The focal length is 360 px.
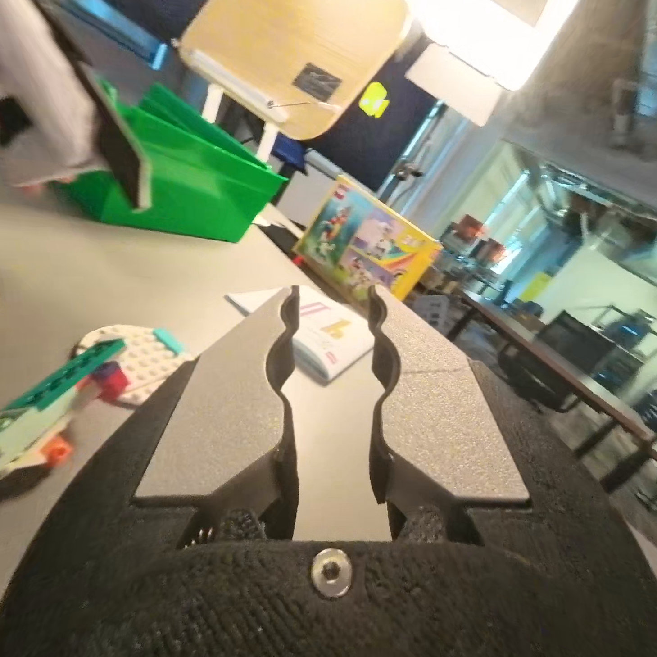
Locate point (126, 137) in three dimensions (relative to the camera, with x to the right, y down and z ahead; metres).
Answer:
(-0.089, -0.085, 0.161)

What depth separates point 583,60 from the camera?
3.62m

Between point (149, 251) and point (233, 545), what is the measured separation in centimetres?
32.7

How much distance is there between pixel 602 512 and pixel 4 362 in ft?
0.72

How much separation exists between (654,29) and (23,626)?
3.78 meters

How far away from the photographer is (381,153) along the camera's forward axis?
2.17m

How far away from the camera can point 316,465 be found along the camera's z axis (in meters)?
0.22

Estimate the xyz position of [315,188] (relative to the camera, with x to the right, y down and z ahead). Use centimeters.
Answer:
(-12.7, -150.0, 384.0)

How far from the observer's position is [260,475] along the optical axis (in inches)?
2.74

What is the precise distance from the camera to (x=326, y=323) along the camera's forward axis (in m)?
0.39

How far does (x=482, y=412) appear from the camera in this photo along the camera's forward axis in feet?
0.26

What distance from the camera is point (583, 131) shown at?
14.022ft

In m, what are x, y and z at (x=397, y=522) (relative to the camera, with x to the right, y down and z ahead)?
(0.041, 0.112, 0.212)

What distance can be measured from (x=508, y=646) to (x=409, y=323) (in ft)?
0.25

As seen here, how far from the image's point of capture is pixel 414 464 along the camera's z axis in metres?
0.07

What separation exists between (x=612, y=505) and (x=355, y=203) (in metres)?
0.52

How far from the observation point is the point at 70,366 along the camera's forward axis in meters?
0.16

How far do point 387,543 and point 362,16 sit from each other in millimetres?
644
